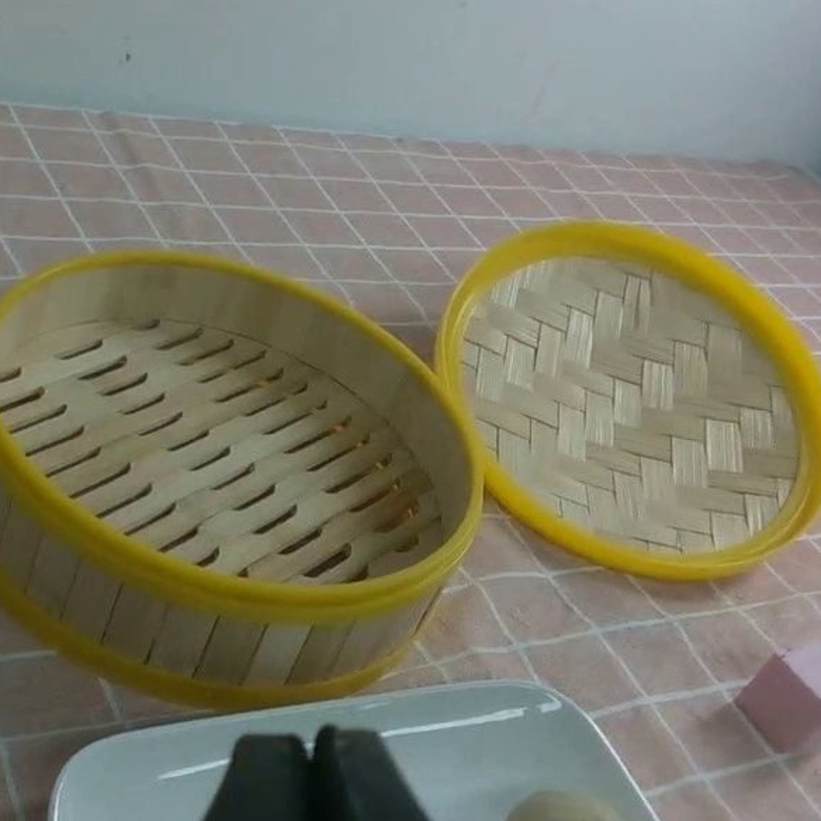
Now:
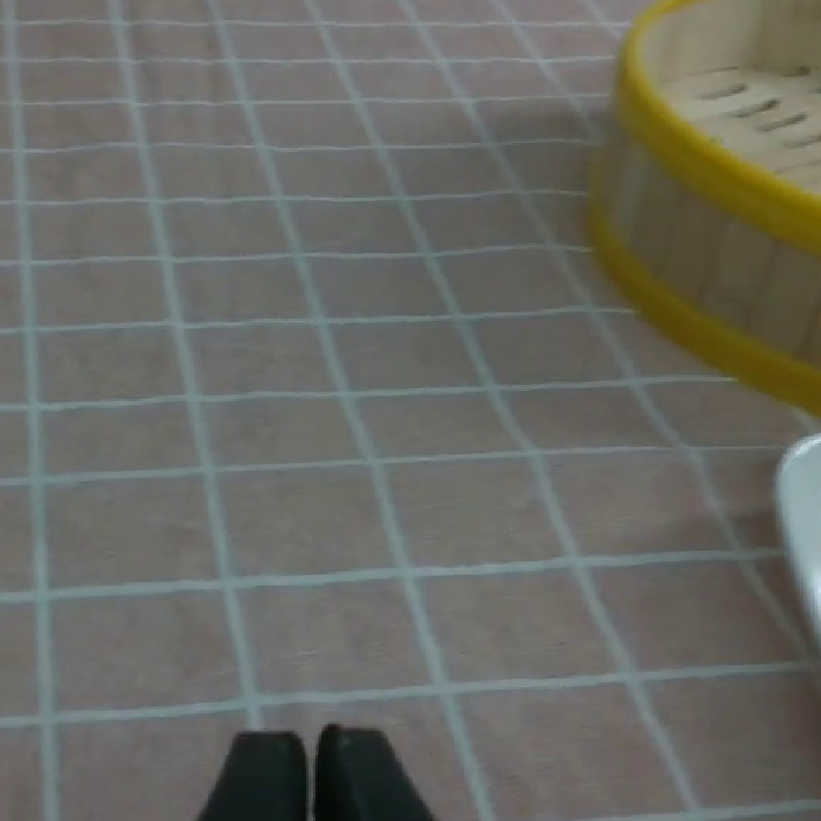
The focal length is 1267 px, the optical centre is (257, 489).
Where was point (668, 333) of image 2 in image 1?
[3, 608]
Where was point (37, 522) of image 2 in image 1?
out of view
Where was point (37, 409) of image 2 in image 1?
out of view
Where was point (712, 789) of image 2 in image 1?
out of view
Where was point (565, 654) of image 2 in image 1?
out of view
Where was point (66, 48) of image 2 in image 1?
out of view
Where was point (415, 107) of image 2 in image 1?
out of view
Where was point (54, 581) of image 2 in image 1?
out of view
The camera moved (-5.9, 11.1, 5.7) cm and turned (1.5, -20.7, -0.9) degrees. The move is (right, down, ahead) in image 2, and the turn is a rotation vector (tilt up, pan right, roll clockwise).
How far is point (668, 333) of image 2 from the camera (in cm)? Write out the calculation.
Match in image 1: (3, 608)
Lens distortion: small
Corrected for the turn = (3, 608) rotated by (-1.5, 20.7, 0.9) degrees = (464, 641)
Parallax in y = 641 - 333 = 308 px
Pixels from centre = 641 - 489 = 152 px
Depth = (focal length * move down - pixels from centre * move ahead) / parallax = (1267 * 11.1 - 152 * 5.7) / 308 = (14063.7 - 866.4) / 308 = 13197.3 / 308 = 42.8 cm
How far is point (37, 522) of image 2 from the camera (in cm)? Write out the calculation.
Match in image 1: out of view, so can't triangulate
Depth ≈ 34.4 cm
